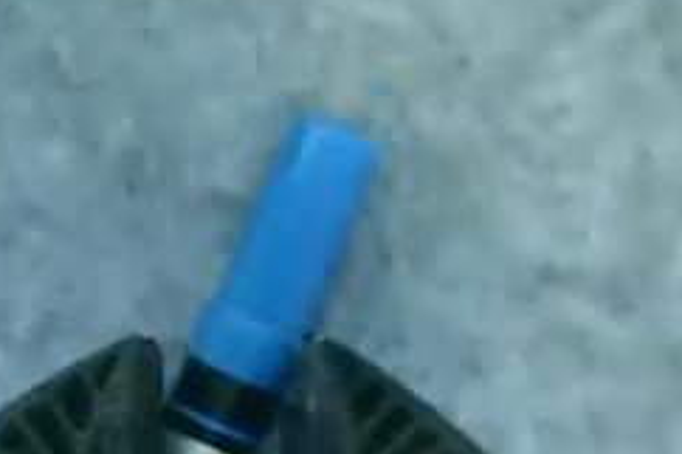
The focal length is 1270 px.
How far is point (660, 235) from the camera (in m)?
0.128
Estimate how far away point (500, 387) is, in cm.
13.0
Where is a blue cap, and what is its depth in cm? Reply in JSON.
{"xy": [249, 331], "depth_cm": 13.3}
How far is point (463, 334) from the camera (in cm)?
13.1
